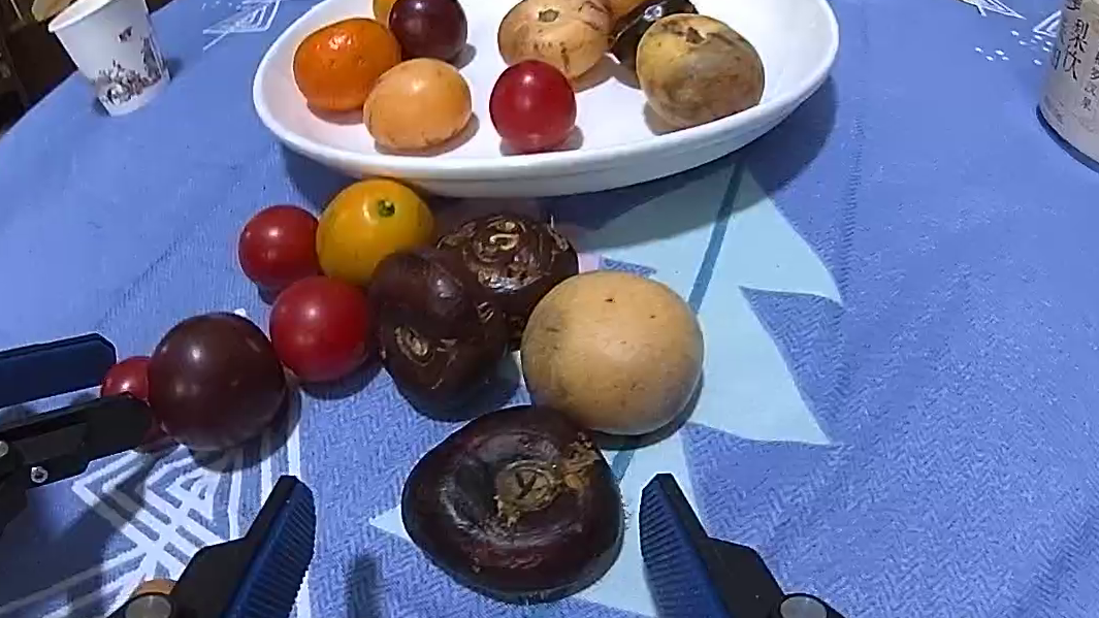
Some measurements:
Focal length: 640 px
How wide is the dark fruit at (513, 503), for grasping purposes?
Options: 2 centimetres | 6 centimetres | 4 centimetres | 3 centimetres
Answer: 4 centimetres
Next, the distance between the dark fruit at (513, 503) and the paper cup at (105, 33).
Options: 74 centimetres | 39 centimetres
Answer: 39 centimetres
